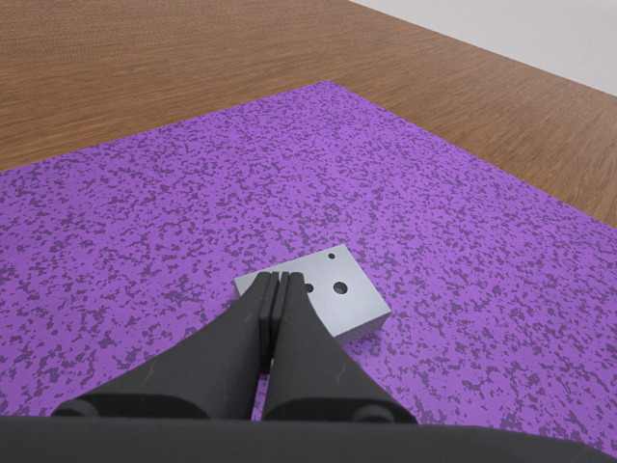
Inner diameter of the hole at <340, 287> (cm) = 1.3
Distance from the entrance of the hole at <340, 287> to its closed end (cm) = 1.0
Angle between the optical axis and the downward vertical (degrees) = 43
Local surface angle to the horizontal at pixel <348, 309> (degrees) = 0
